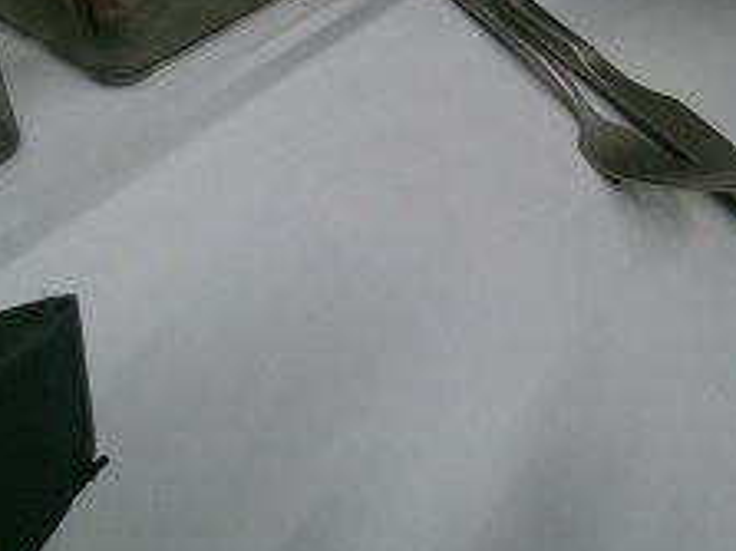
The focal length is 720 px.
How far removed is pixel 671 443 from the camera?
0.160 meters

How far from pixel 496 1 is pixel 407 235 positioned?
126 mm

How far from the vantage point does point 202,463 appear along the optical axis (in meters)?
0.146

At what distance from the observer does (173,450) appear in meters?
0.147

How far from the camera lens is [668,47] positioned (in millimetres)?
268

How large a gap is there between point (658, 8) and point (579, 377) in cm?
19.1

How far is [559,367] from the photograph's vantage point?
170 millimetres

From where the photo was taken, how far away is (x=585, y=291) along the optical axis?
186 mm

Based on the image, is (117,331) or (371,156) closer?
(117,331)

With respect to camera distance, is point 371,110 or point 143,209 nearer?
point 143,209

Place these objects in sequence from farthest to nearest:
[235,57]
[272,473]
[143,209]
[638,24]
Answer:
[638,24] > [235,57] > [143,209] > [272,473]

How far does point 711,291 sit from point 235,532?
0.136m

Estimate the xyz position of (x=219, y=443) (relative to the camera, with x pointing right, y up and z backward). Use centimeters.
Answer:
(-3.1, -3.5, -14.9)

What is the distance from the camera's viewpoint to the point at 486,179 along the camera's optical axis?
21.0 centimetres

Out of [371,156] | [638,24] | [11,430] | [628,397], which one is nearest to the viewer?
[11,430]

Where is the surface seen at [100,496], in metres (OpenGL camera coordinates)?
(-0.052, -0.043, -0.139)

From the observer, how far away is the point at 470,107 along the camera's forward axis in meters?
0.232

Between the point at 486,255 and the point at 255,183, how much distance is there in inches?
2.63

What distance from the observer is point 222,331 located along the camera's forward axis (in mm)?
167

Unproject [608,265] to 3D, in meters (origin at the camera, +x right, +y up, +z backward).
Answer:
(0.065, 0.003, -0.193)

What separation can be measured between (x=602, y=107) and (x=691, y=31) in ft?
0.248

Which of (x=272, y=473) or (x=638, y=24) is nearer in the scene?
(x=272, y=473)

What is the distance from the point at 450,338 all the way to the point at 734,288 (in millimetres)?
82
